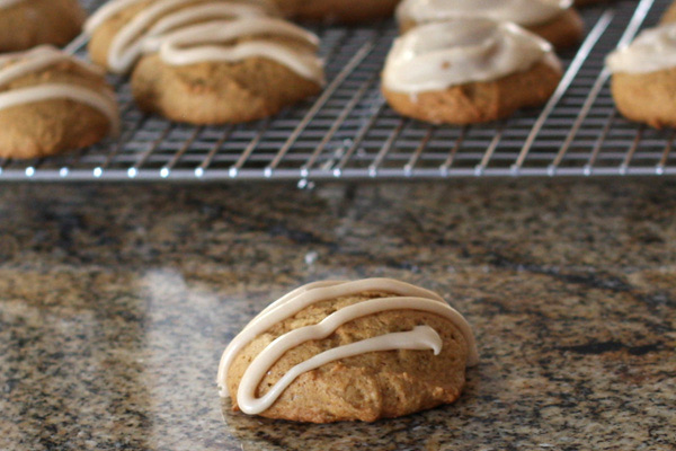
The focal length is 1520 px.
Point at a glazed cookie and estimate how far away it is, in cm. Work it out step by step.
Location: (348, 353)
Opposite edges: (220, 369), (472, 339)
Span in pixels = sqrt((472 - 220)^2 + (369 - 339)^2) = 254 px
Actual span ≈ 6.4 cm
Depth = focal length * actual span / span in pixels = 1520 * 6.4 / 254 = 38.3 cm
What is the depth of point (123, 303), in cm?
45.2
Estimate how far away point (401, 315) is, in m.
0.391
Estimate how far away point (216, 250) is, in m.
0.487
